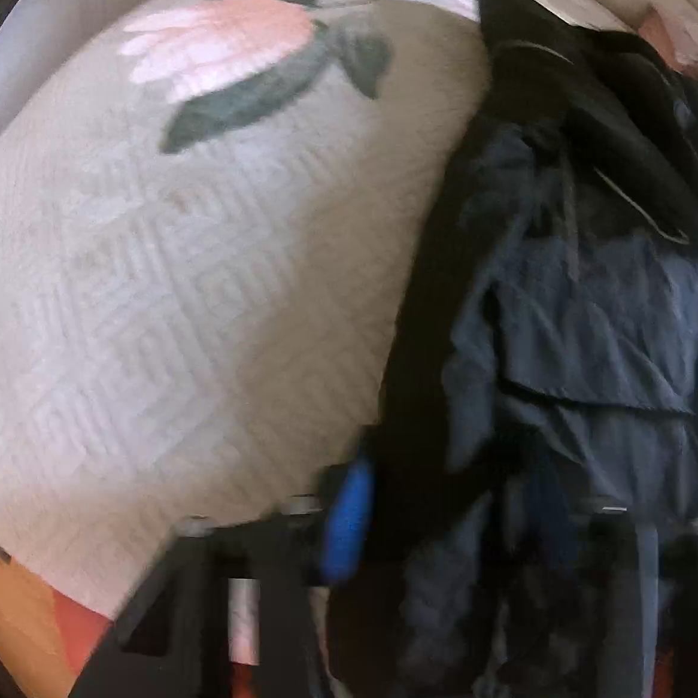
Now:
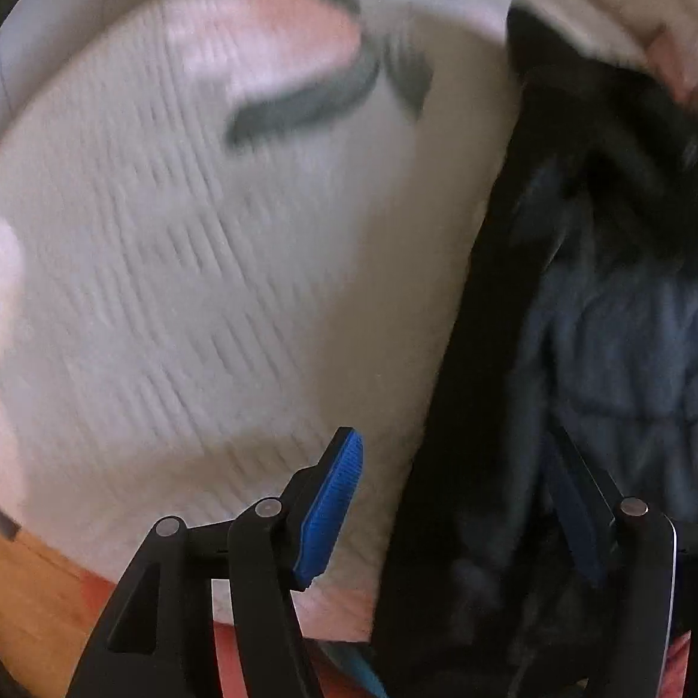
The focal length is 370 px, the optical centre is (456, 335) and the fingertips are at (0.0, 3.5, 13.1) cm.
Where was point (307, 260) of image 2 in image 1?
[239, 259]
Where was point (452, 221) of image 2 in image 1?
[408, 203]
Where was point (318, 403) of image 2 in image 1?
[243, 415]
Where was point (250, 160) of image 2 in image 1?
[187, 159]
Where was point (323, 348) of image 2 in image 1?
[253, 352]
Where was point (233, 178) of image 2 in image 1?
[168, 179]
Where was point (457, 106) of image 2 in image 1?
[419, 85]
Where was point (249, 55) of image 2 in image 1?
[196, 59]
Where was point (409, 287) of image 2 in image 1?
[357, 279]
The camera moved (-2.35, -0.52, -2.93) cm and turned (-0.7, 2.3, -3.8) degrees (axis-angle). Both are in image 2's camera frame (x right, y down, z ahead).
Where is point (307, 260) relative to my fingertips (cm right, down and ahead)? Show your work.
Same point in image 1: (239, 259)
Lens distortion: too large to triangulate
Depth: about 14.9 cm
Right of the camera: about -6.5 cm
Down from the camera: about -3.2 cm
Offset = (right, down, depth) - fingertips = (-6.5, -3.2, 14.9) - (0.0, 3.5, 13.1) = (-6.5, -6.7, 1.8) cm
Would closing now pinch that exact spot? no
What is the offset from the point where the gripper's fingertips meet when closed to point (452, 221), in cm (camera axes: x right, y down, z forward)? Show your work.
Same point in image 1: (408, 203)
Lens distortion: small
With the camera's turn undone = (408, 203) rotated by (0.7, -2.3, 3.8) degrees = (402, 194)
Parallax in x = 402 - 452 = -50 px
Pixels from centre = 402 - 456 = -54 px
Depth = (focal length * move right - pixels from centre * move ahead) / parallax = (370 * (-2.35) - (-54) * (-2.93)) / (-50) = (-869.5 - 158.22) / (-50) = -1027.72 / (-50) = 20.6 cm
Right of the camera: about -0.2 cm
Down from the camera: about -6.5 cm
Offset = (right, down, depth) - fingertips = (-0.2, -6.5, 20.6) - (0.0, 3.5, 13.1) = (-0.2, -10.0, 7.5) cm
Would closing now pinch that exact spot? no
